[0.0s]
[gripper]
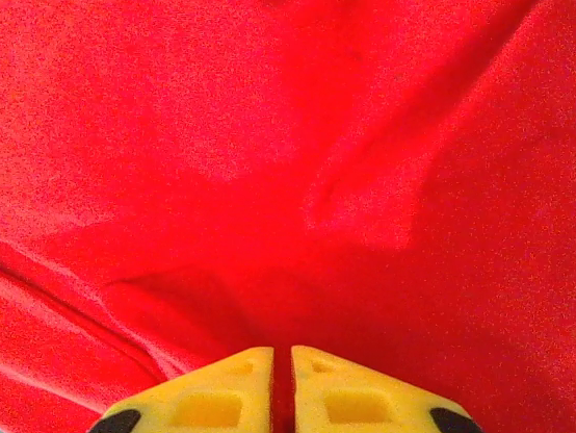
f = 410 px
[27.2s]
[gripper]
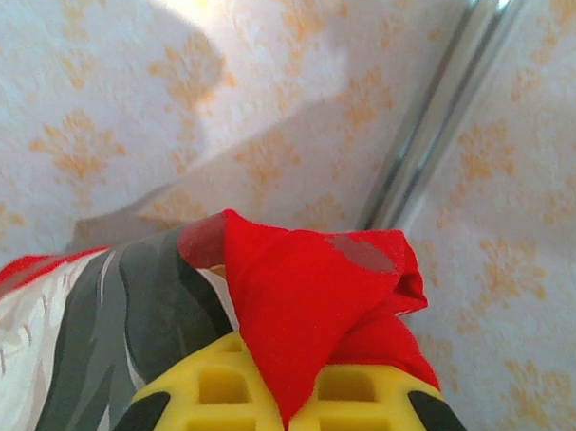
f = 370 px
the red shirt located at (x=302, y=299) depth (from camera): 7 centimeters
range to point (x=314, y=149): 33 centimeters
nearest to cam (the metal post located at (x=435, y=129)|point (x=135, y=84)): point (x=135, y=84)
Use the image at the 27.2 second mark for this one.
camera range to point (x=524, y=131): 27 centimeters
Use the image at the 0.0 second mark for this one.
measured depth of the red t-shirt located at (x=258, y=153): 15 centimeters
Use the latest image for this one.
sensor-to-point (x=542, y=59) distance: 26 centimeters
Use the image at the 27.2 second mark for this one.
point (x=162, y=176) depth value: 29 centimeters
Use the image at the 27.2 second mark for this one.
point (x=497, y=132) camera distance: 29 centimeters
